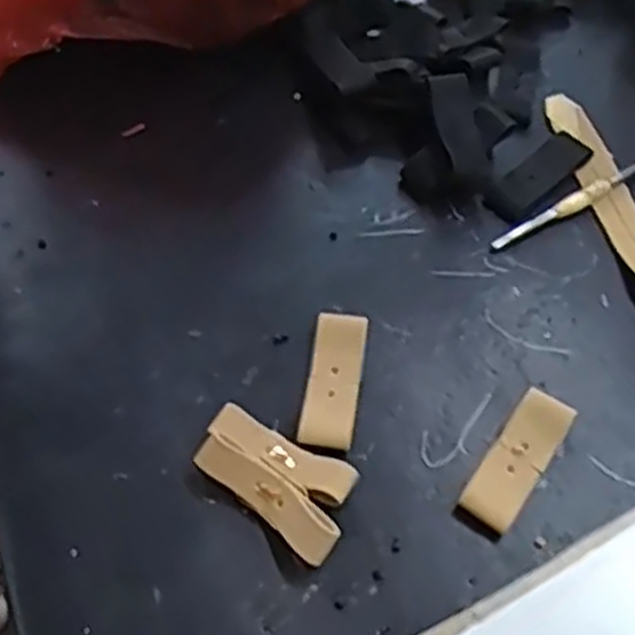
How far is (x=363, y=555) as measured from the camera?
337 millimetres

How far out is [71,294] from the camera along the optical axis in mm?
394

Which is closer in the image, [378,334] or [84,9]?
[378,334]

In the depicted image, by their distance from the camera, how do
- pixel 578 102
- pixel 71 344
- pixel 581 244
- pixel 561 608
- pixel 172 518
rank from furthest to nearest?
pixel 578 102 → pixel 581 244 → pixel 71 344 → pixel 172 518 → pixel 561 608

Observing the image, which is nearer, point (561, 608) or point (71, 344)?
point (561, 608)

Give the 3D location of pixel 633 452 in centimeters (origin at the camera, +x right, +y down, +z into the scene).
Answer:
(12.6, 5.4, 36.1)

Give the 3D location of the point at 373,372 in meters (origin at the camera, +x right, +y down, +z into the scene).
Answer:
(0.024, 0.023, 0.376)

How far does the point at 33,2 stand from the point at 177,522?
0.858 ft

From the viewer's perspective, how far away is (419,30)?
0.47 metres

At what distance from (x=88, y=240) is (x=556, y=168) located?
0.23m

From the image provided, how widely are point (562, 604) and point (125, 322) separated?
21.0 cm

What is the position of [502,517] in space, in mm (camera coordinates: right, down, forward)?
(70, 76, 343)

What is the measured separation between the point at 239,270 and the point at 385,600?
0.518 feet

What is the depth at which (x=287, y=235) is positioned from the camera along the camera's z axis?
41.7cm

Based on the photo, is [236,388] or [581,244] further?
[581,244]

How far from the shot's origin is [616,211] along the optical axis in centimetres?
42.3

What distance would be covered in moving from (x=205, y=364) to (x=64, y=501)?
79mm

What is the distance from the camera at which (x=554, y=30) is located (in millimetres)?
501

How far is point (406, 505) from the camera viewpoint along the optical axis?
0.35 metres

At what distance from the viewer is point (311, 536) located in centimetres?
32.7

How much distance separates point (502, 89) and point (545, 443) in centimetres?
19.9

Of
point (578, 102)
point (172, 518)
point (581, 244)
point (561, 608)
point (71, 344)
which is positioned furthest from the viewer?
point (578, 102)

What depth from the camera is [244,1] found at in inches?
17.08
